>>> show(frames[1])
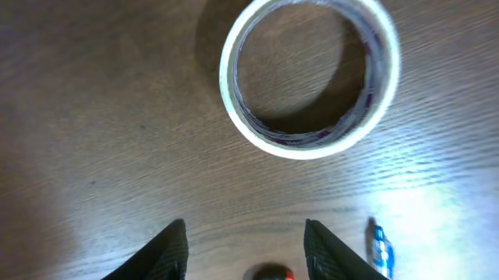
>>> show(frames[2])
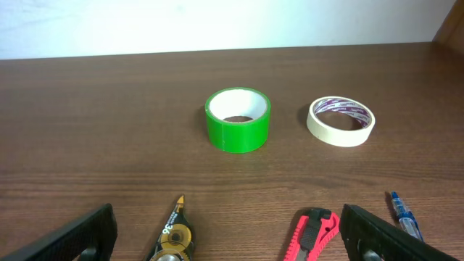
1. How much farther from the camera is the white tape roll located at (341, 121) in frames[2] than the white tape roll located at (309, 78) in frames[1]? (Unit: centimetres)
21.4cm
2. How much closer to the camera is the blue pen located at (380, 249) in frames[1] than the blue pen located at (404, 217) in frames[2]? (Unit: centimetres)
4.9cm
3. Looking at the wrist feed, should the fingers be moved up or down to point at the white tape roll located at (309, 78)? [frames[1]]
Up
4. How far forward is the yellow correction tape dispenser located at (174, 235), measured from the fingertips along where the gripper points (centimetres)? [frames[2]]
9.0cm
